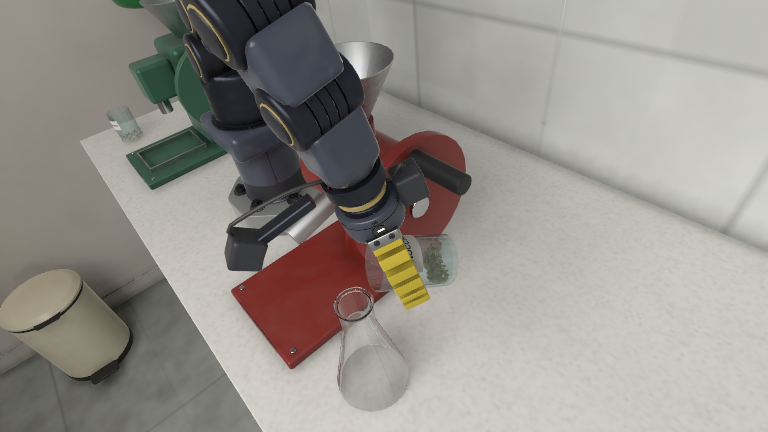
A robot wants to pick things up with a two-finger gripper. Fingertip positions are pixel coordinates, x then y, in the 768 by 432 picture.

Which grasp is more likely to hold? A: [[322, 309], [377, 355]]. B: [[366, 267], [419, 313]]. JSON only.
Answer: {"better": "A", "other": "misses"}

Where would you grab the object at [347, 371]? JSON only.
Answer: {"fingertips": [[331, 341], [391, 323]]}

